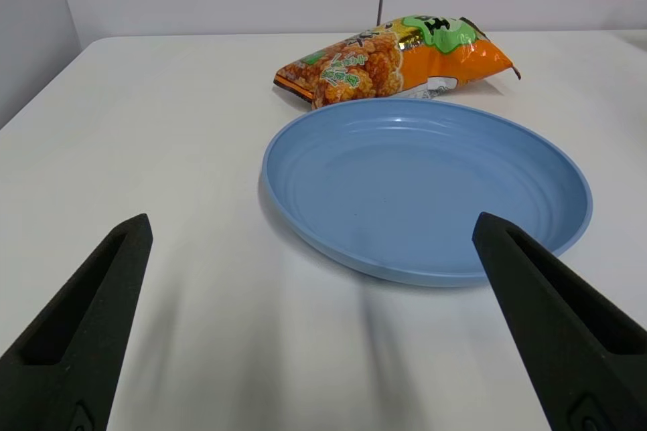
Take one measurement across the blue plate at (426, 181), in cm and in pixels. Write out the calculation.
Actual size ≈ 18.8 cm
Opposite edges: (260, 174), (592, 211)
Size in pixels = √((592 - 260)² + (211 - 174)²) = 334 px
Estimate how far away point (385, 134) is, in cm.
33.9
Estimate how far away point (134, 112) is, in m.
0.392
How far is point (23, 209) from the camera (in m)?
0.284
